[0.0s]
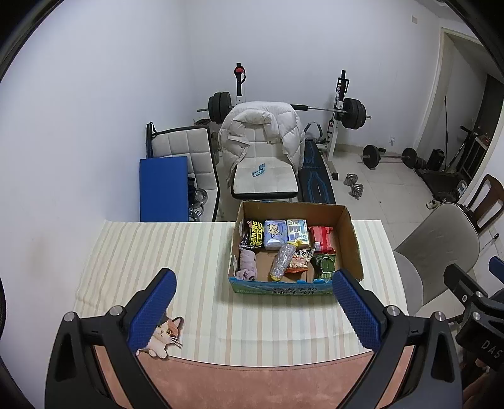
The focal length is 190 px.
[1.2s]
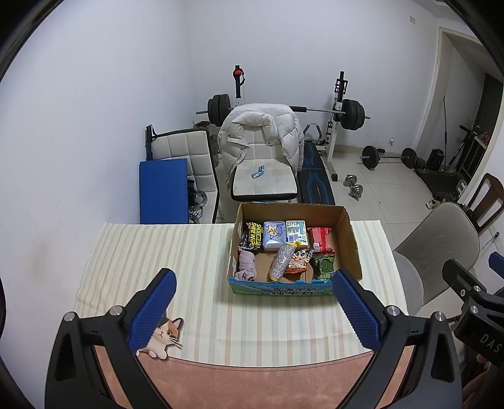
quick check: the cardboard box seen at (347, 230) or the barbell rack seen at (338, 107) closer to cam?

The cardboard box, by the look of it.

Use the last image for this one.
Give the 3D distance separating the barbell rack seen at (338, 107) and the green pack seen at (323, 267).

I'd say 1770 millimeters.

